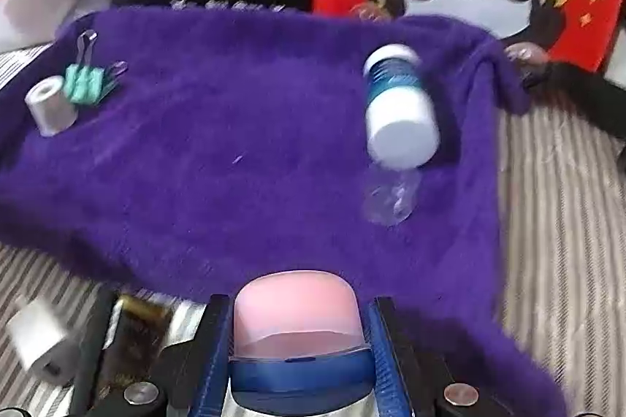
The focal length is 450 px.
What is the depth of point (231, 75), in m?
0.310
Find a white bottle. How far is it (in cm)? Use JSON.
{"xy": [399, 111], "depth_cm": 22.1}
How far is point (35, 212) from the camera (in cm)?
19.3
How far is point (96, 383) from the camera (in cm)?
15.3
